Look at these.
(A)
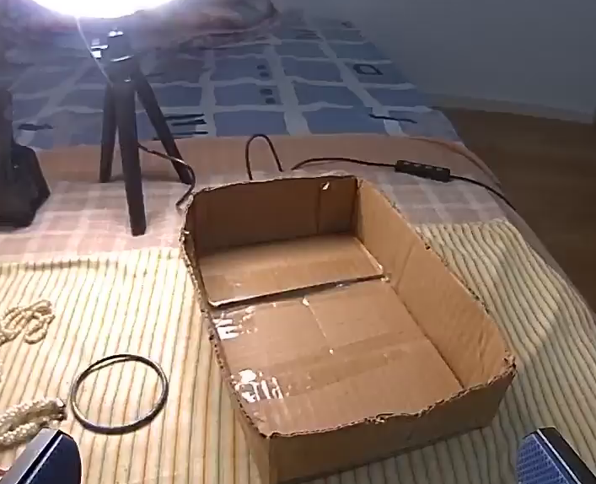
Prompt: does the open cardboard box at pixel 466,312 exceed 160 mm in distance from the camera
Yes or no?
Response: Yes

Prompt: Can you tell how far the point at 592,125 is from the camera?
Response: The camera is 1903 mm from the point at 592,125.

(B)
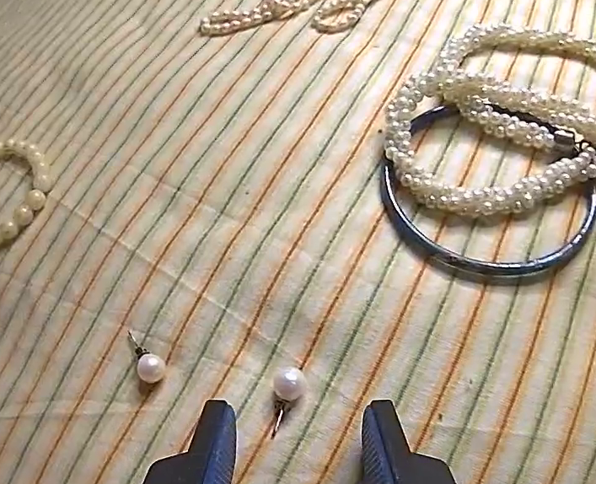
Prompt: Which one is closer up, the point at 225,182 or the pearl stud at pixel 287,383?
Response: The pearl stud at pixel 287,383 sits closer.

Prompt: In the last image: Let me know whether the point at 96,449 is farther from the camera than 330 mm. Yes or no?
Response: No

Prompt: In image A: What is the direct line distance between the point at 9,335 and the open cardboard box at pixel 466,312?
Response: ~352 mm

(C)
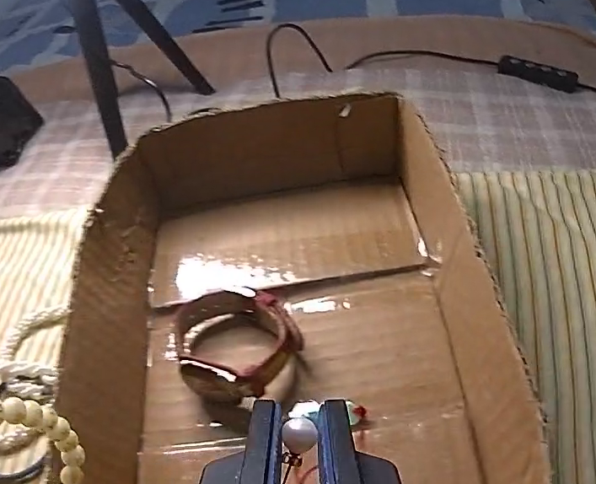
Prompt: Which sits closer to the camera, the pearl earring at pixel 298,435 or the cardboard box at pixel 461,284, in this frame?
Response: The pearl earring, it seems.

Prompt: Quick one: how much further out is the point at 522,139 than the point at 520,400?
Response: Roughly 173 mm.

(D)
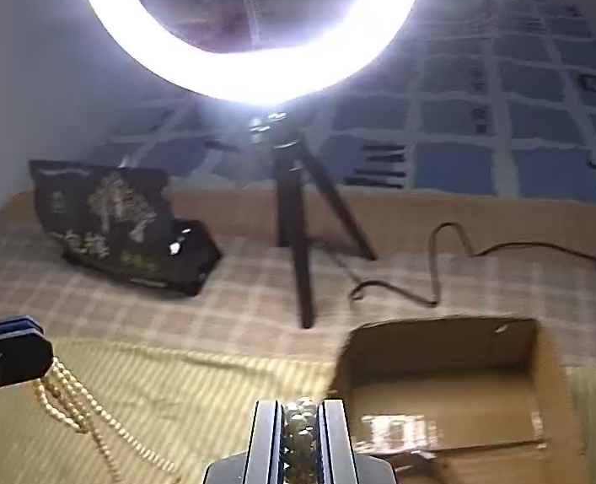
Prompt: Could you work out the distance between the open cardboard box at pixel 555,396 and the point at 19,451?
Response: 481 mm or so.

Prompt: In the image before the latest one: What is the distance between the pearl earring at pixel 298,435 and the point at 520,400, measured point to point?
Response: Somewhere around 87 mm.

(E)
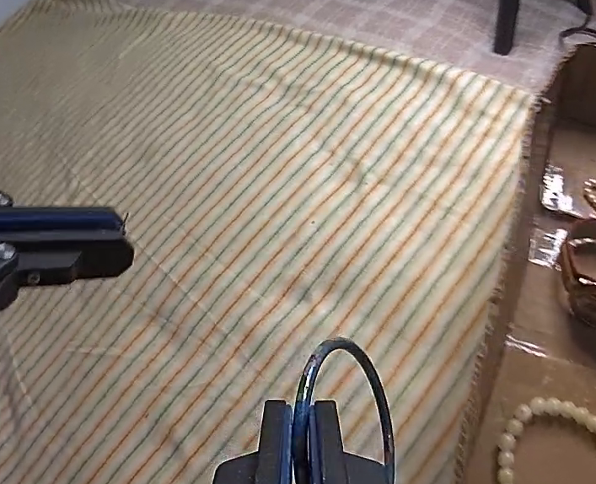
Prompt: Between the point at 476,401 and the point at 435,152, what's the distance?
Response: ~168 mm

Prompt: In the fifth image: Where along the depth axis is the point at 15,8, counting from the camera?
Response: Close to 537 mm.

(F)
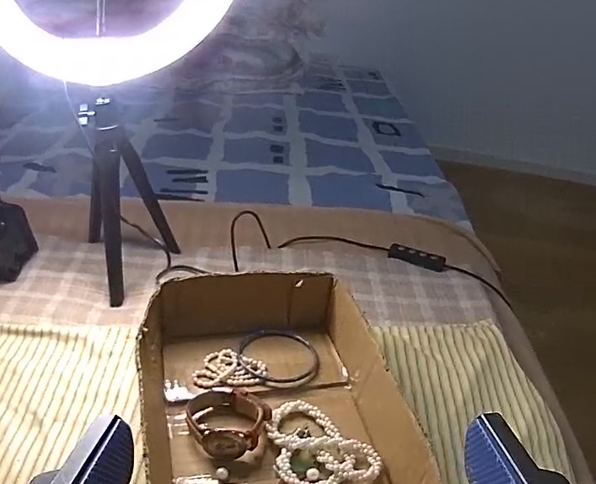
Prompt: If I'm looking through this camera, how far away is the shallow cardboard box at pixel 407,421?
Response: About 329 mm from the camera.

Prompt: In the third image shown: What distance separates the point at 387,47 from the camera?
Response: That's 442 mm.

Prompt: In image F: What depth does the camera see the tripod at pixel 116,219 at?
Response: I'd say 495 mm.

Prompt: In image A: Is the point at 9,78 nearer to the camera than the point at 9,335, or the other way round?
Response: It looks like the point at 9,335 is nearer.

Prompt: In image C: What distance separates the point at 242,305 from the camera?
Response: 260 mm or so.

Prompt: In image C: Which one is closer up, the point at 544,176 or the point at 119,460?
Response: The point at 119,460, I think.

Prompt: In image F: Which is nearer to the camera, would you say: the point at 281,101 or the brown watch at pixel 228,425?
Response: the brown watch at pixel 228,425

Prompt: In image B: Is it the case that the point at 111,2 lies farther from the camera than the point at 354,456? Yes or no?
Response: Yes

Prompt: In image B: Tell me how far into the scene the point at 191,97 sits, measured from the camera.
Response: It's 191 mm away.

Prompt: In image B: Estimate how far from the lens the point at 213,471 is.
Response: Roughly 90 mm from the viewpoint.

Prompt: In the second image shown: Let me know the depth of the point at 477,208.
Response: Maybe 148 mm.

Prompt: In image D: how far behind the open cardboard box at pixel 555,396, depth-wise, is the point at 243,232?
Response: Roughly 280 mm.

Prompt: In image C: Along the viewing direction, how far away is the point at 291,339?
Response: The point at 291,339 sits about 233 mm away.

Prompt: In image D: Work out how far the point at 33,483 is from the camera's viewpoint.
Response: Somewhere near 395 mm.

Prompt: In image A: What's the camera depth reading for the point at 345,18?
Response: It's 1656 mm away.

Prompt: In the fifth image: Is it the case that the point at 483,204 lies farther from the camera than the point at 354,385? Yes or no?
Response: Yes

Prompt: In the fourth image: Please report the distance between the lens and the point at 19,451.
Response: The point at 19,451 sits about 423 mm away.

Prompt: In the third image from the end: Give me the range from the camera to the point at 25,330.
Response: About 172 mm.

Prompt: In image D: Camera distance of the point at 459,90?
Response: 863 mm from the camera.

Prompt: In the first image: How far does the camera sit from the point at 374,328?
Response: It's 395 mm away.

